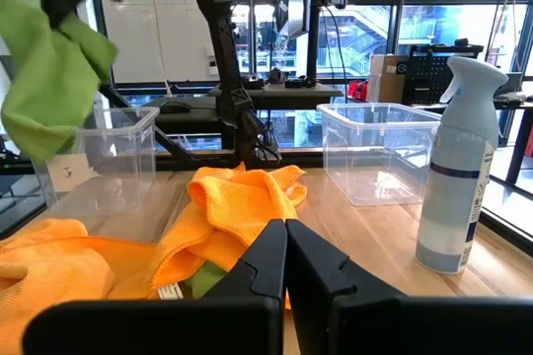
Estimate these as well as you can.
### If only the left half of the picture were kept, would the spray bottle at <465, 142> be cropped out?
yes

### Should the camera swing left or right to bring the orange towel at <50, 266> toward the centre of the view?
left

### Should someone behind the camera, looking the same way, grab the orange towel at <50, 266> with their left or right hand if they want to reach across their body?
right

